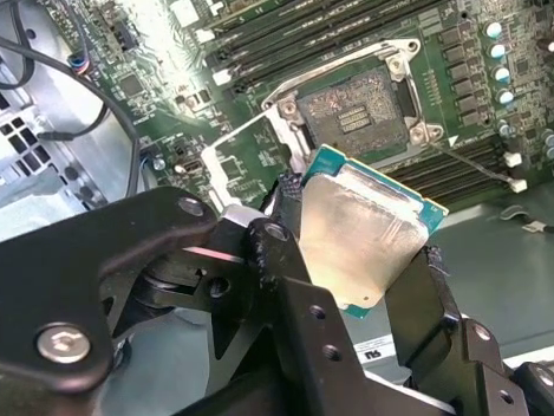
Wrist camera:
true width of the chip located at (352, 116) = 57 mm
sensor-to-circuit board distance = 281 mm
